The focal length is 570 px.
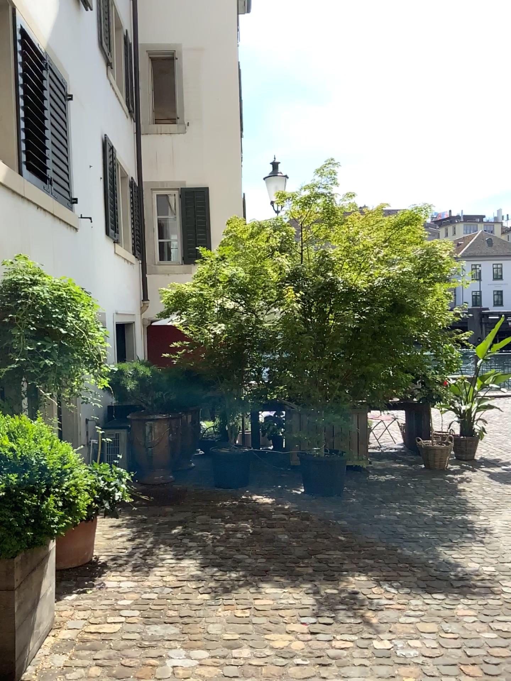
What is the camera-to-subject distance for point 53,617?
2994 millimetres

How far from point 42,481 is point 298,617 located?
5.11 ft

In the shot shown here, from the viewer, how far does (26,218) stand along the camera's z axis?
473cm

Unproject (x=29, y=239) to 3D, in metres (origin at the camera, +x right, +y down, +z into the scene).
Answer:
(-1.90, -0.83, 4.75)

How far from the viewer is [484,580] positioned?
362cm

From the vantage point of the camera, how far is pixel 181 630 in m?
2.92

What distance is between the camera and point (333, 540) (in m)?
4.34

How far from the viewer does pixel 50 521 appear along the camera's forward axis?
2570 mm

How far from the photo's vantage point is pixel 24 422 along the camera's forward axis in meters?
2.70

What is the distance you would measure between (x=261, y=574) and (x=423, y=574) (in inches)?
41.2

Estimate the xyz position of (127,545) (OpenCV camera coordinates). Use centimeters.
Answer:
(-96, 154, 422)

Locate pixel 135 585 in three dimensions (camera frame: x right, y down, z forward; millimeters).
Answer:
(-741, 1513, 3475)

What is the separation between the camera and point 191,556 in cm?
398

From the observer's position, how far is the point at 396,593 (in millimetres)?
3383
